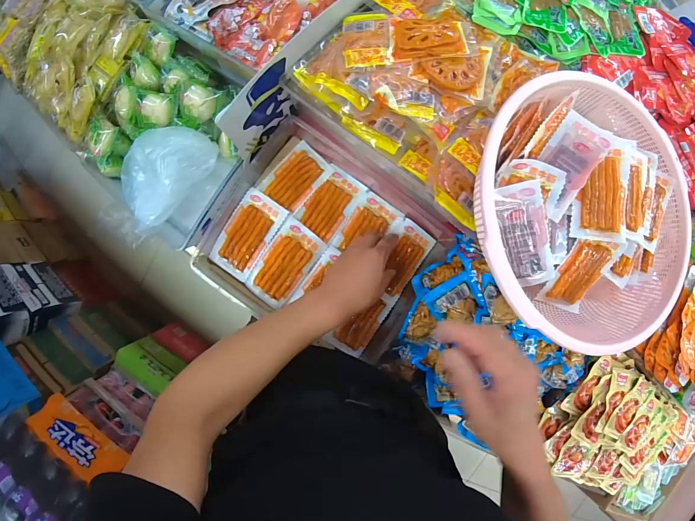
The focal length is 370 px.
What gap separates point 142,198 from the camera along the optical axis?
18.56 inches

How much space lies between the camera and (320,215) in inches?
21.27

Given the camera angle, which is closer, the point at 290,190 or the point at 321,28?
the point at 321,28

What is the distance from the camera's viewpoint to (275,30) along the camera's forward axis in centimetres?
42.5

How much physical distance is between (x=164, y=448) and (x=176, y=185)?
1.084 feet

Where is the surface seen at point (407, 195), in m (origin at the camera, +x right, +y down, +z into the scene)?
(0.084, -0.095, 0.527)

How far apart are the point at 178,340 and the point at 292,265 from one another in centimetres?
93.4

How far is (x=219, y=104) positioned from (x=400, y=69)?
24.8cm

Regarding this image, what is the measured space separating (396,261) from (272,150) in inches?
9.76

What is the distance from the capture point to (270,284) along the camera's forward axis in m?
0.523

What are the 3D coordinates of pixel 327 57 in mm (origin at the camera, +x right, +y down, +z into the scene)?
(-39, -240, 394)

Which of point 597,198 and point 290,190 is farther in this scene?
point 290,190

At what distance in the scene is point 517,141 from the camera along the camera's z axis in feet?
1.118

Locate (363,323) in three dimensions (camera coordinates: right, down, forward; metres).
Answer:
(0.024, 0.094, 0.551)

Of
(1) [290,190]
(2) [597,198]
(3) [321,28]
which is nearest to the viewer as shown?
(2) [597,198]

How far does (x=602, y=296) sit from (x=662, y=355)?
0.187m

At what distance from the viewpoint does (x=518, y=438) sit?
9.64 inches

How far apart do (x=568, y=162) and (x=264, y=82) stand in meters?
0.351

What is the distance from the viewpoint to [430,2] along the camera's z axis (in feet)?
1.229

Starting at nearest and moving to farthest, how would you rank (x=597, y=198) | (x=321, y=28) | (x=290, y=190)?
(x=597, y=198), (x=321, y=28), (x=290, y=190)

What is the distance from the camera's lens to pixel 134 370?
90.8cm

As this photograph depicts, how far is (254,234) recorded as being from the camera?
1.708 feet
